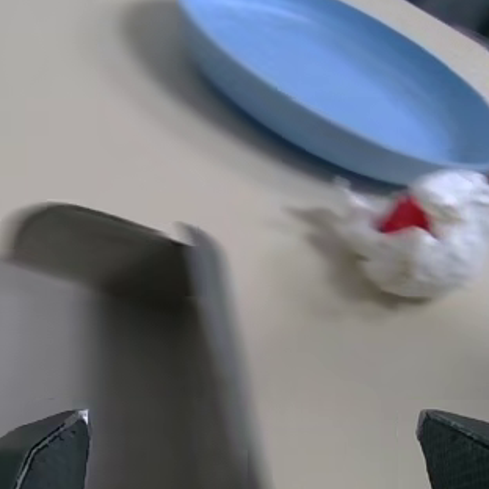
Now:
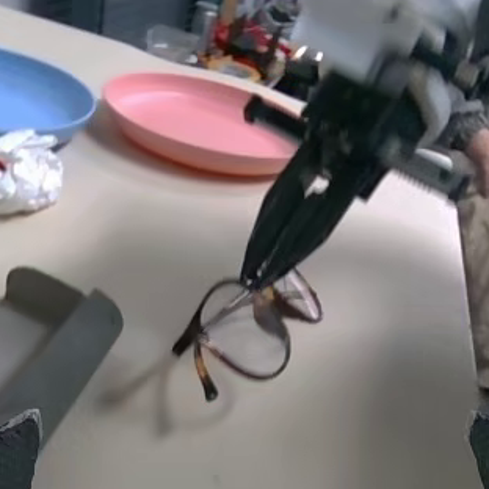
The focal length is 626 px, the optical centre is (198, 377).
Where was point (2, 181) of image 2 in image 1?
[435, 253]
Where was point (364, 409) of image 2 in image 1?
out of view
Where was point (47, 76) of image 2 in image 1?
[436, 77]
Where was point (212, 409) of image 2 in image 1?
out of view
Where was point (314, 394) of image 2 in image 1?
out of view
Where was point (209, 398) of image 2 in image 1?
out of view
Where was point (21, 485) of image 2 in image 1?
on the gripper
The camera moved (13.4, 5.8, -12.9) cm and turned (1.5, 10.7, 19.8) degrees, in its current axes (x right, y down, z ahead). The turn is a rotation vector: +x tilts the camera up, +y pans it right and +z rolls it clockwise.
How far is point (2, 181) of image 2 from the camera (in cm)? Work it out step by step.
In image 1: (435, 253)
Lens distortion: small
Without the rotation = (435, 253) rotated by (-1.5, -10.7, -19.8) degrees = (261, 225)
Disparity in x = 261 - 2 = 259 px
Pixels from centre = 261 - 198 = 63 px
Depth = (focal length × move right - pixels from centre × move ahead) / disparity = (626 × 13.4 - 63 × (-12.9)) / 259 = (8388.4 - (-812.7)) / 259 = 9201.1 / 259 = 35.5 cm
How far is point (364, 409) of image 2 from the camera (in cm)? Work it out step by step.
In image 1: out of view, so can't triangulate
Estimated depth ≈ 30.7 cm
